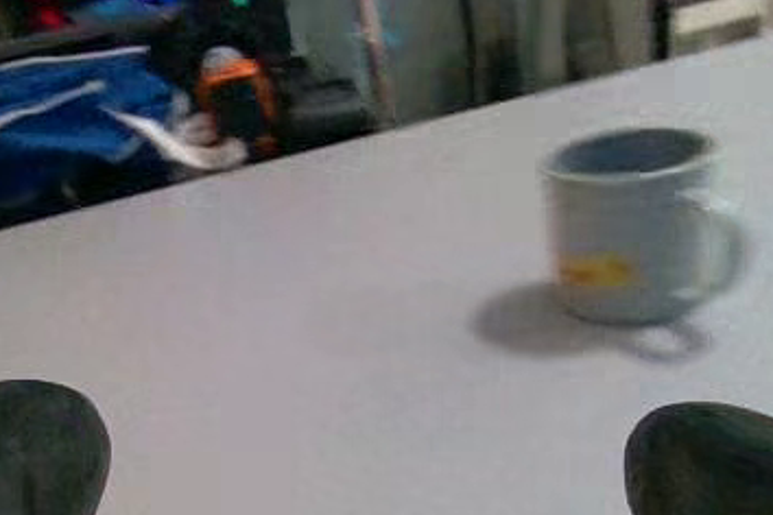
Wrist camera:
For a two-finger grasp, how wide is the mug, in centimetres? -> 8.6
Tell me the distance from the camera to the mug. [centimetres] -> 38.6
